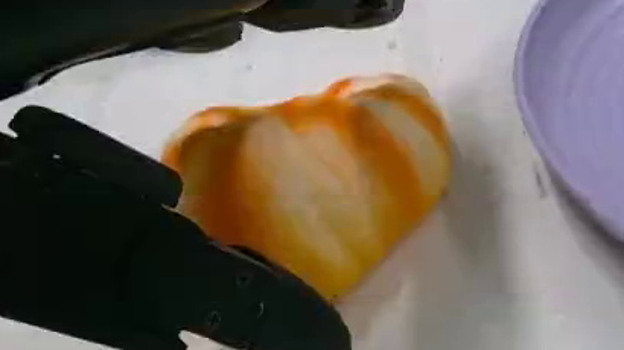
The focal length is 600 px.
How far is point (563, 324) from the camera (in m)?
0.16
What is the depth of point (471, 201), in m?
0.20
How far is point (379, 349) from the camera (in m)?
0.17
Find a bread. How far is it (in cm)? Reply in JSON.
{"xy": [321, 178], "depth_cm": 17.1}
